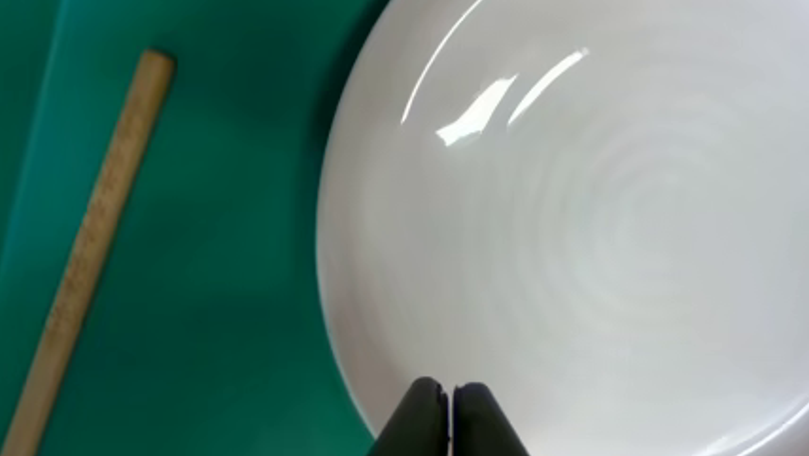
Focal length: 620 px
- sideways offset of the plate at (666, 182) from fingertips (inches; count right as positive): 2.2
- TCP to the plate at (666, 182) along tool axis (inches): 2.9
